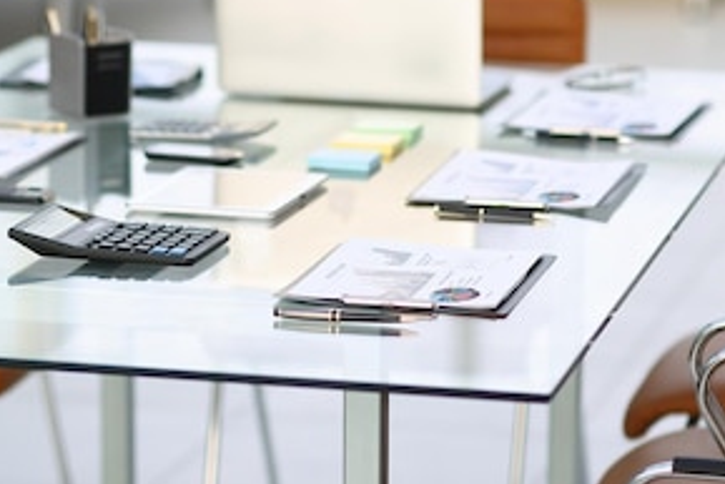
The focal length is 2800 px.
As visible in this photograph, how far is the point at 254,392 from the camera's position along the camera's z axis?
4.99 m

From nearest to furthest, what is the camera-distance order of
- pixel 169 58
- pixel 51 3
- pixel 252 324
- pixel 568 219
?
pixel 252 324 < pixel 568 219 < pixel 169 58 < pixel 51 3

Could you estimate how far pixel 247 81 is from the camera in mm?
4548

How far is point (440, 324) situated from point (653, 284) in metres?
3.47

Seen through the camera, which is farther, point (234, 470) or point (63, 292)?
point (234, 470)

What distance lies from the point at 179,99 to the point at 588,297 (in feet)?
4.67

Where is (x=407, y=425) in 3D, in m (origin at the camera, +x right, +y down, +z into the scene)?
(0.09, 0.36, 5.54)

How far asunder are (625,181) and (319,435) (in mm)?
1684

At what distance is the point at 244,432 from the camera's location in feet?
18.1

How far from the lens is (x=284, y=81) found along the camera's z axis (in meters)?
4.52

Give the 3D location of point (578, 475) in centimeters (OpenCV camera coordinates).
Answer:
(33, 36, 432)

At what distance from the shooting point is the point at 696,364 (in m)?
3.46

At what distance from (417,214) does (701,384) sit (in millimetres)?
518

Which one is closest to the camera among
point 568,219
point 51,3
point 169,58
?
point 568,219

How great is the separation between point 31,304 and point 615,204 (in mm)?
931

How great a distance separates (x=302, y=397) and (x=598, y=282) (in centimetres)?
243

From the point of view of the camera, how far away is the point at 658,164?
13.4 feet

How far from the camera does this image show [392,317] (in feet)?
10.4

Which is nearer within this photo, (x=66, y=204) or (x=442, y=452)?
(x=66, y=204)

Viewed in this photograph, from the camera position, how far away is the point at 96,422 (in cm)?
557

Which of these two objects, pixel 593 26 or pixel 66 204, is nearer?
pixel 66 204

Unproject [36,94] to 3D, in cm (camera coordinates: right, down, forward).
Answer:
(-54, -24, 460)

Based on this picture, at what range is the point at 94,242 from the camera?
3.47 meters
